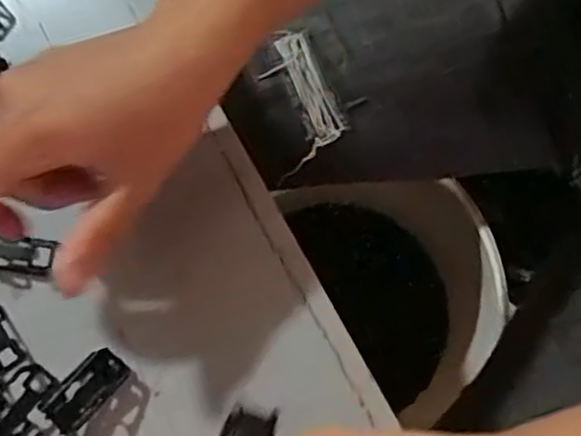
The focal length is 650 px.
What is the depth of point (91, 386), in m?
0.31
